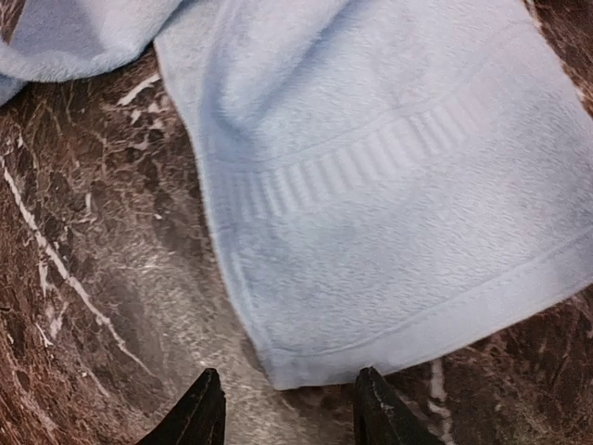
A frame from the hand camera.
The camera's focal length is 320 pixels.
Query: Camera distance of the point at (149, 321)? Reply in plain English.
Result: I'd estimate 12.4 cm.
Query: Need depth of the point at (221, 324) from the camera. Reply in plain English.
Result: Looks like 11.8 cm.
Query: Distance from camera to the point at (208, 338): does it exceed 9 cm? Answer yes or no.
Result: Yes.
Query: What's the z-distance of the point at (334, 214) from the camera? Reply in plain English.
Result: Estimated at 10.5 cm.
